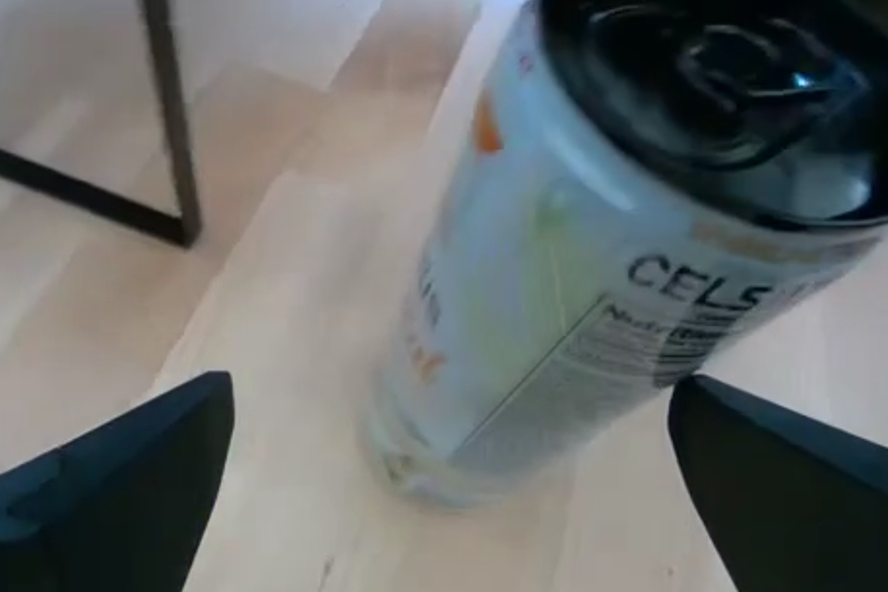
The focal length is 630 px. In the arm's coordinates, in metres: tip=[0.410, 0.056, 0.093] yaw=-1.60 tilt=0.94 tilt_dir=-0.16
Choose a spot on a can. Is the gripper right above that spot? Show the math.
Can: pixel (574, 263)
Spot straight below the gripper: (362, 526)
Offset right in the picture ≈ 0.016 m
Offset up in the picture ≈ 0.013 m
Picture right, in the arm's axes = (cos(yaw), sin(yaw)) = (cos(-1.60), sin(-1.60)) = (-0.029, -1.000)
Picture up, in the arm's axes = (-sin(yaw), cos(yaw)) = (1.000, -0.029)
Move = offset right × picture right + offset up × picture up = 0.016 × (-0.029, -1.000) + 0.013 × (1.000, -0.029) = (0.013, -0.016) m
Goal = tip + move = (0.410, 0.056) + (0.013, -0.016) = (0.423, 0.040) m
Length of the move = √(0.013² + (-0.016)²) = 0.021 m
Lined up (within 0.02 m)? 0.021 ≥ 0.02, so no
